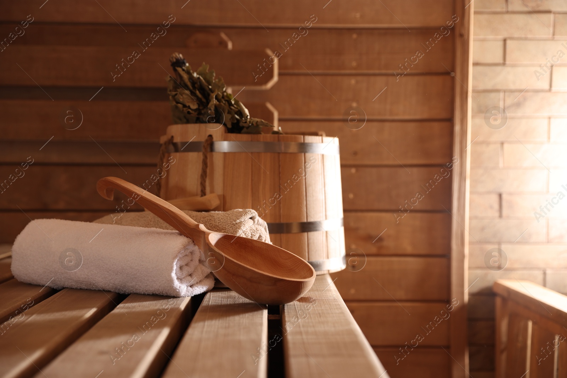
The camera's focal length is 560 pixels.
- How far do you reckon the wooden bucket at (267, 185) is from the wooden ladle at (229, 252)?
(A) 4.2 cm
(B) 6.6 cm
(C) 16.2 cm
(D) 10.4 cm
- (C)
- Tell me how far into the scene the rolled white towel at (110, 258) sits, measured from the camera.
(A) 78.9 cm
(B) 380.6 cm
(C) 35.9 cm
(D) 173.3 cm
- (A)
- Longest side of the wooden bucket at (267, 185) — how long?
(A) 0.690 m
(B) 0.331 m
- (B)
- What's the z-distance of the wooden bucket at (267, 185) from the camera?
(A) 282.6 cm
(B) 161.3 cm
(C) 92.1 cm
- (C)
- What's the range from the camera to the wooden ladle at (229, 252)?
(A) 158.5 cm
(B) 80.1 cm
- (B)
